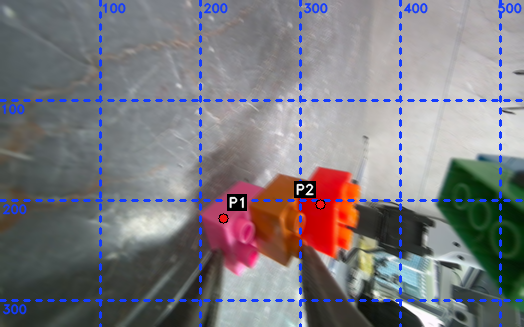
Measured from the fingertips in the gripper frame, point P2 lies 0.026 meters right, 0.033 meters up and 0.002 meters forward.
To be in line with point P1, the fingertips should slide 0.017 meters left.
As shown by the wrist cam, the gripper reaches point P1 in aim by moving up.
